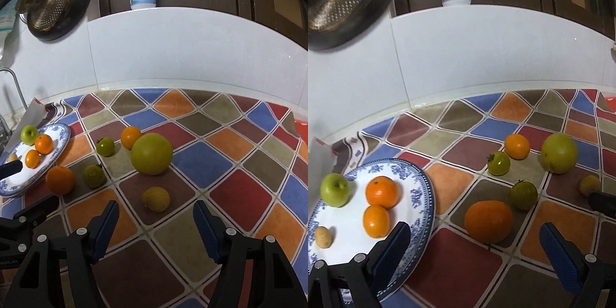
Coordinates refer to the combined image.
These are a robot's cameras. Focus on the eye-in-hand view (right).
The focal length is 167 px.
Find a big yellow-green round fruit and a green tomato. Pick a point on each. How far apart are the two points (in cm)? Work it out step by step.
Big yellow-green round fruit: at (558, 153), depth ≈ 17.1 cm
Green tomato: at (523, 196), depth ≈ 15.3 cm
Difference across the image ≈ 6.6 cm
Depth difference = 17.1 - 15.3 = 1.8 cm
Total distance = √(difference across the image² + depth difference²) = √(6.6² + 1.8²) = 6.8 cm
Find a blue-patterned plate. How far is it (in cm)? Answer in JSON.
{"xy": [422, 188], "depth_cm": 18.5}
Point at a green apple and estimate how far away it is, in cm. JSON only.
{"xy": [334, 190], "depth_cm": 16.6}
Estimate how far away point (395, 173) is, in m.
0.215
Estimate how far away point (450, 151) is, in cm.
25.0
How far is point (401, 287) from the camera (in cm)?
11.4
